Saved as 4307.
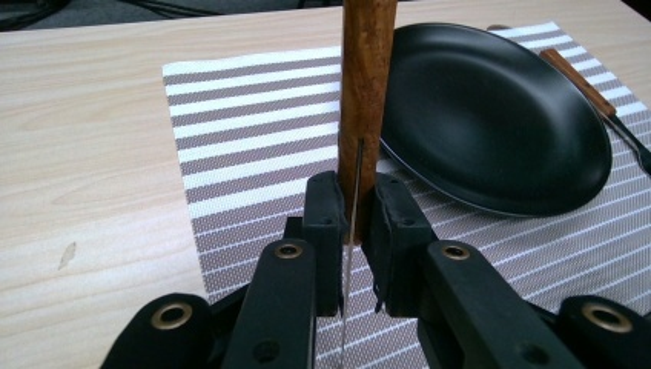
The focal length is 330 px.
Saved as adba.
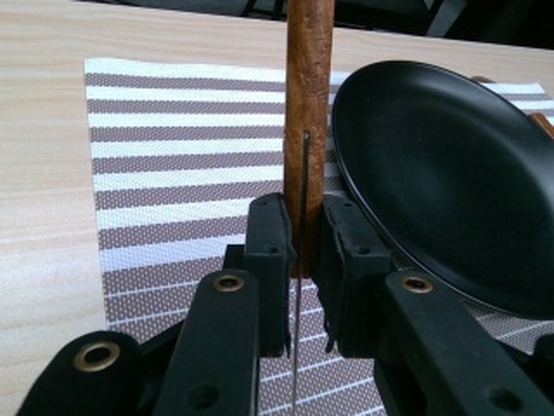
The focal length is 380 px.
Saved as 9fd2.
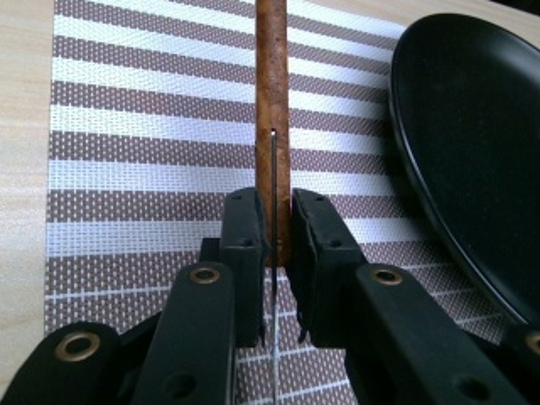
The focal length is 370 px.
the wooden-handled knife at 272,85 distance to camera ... 10.3 centimetres
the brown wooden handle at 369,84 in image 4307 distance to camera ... 8.0 centimetres
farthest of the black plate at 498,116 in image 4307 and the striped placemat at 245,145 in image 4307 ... the black plate
